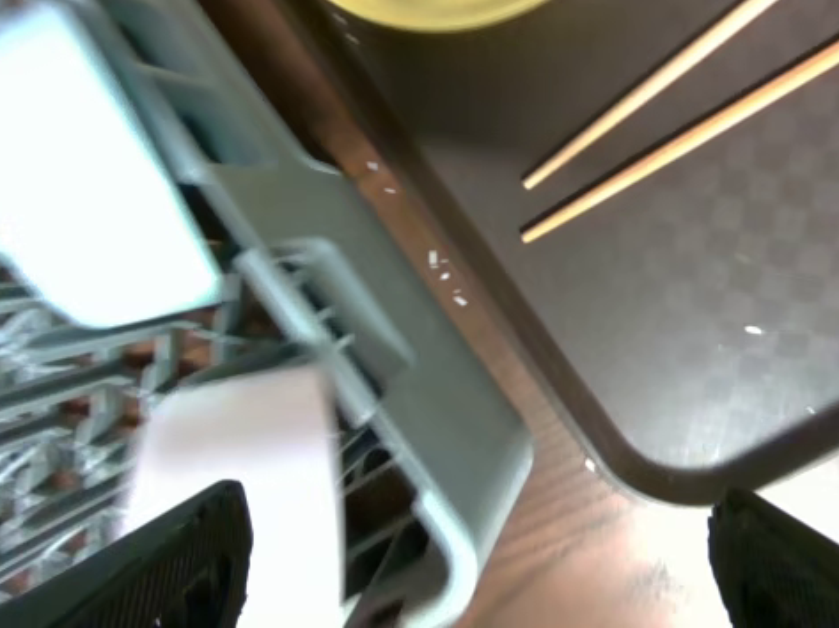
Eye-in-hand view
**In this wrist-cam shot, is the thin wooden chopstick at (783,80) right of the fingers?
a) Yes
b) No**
a)

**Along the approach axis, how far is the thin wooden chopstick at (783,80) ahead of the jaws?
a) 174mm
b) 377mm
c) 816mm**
a)

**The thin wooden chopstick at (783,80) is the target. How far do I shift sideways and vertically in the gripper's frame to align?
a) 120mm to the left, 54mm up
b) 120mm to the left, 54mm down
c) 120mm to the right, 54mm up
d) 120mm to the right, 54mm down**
c)

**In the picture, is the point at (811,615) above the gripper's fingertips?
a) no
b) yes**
a)

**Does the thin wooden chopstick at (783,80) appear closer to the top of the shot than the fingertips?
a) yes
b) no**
a)

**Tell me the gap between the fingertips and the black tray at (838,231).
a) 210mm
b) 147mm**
a)

